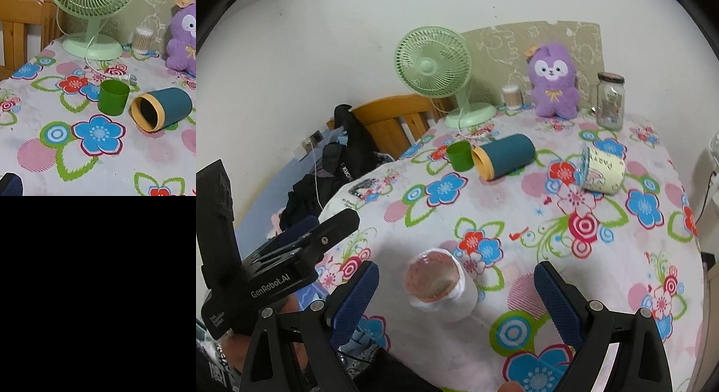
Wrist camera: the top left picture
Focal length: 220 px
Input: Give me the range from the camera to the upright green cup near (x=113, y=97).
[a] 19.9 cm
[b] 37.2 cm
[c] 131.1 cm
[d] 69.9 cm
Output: b
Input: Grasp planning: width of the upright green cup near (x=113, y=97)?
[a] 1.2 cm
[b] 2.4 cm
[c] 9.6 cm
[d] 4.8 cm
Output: d
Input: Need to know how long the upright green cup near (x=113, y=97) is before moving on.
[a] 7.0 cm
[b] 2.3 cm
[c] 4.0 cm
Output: a
